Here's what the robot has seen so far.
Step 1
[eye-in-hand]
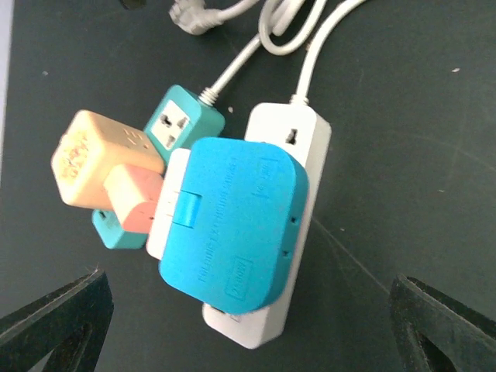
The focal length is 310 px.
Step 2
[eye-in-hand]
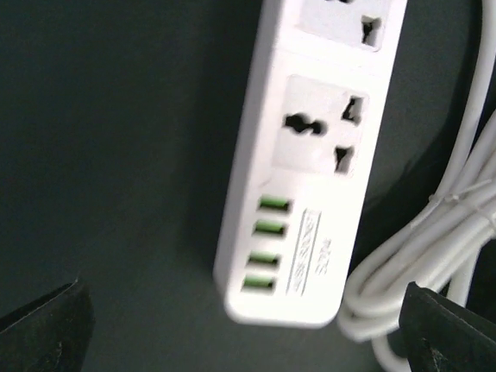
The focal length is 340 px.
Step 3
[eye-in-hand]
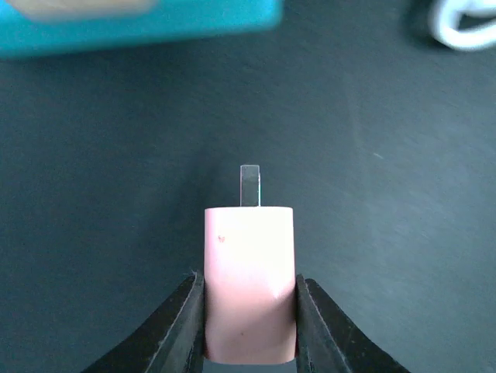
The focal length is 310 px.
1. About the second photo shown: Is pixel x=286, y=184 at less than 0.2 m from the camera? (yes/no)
yes
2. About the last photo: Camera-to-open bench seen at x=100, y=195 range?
0.160 m
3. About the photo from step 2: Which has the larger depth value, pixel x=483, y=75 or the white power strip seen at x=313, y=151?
pixel x=483, y=75
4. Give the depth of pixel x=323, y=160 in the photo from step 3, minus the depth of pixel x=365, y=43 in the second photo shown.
0.024 m
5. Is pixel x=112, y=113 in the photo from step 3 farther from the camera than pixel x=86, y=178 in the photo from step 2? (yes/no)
yes
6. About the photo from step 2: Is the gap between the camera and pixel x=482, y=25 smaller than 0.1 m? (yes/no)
no
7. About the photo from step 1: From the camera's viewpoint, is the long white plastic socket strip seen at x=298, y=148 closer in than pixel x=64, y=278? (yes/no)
yes
